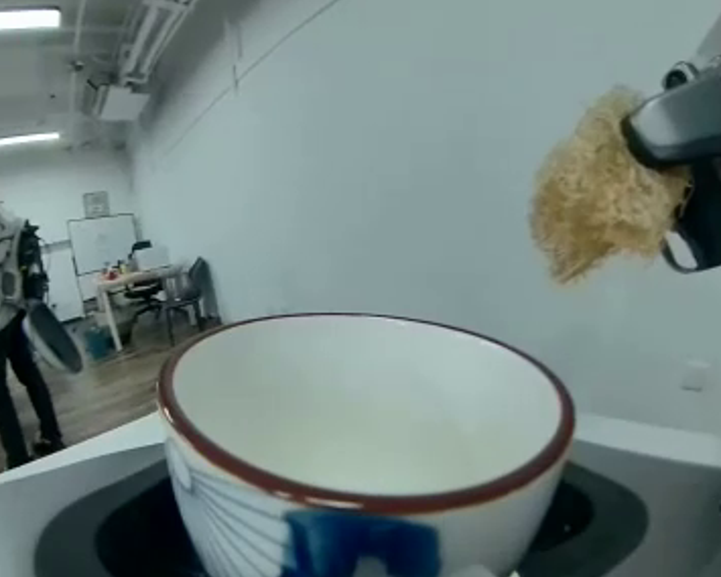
point 498,106 camera depth (m): 1.07
farther from viewpoint point 332,96 vs point 254,167: point 254,167
Distance (point 263,196, point 143,342) (m): 2.42
viewer distance to point 248,236 (m): 2.41
camera depth of point 214,224 (m): 2.76
depth of point 263,196 (m): 2.16
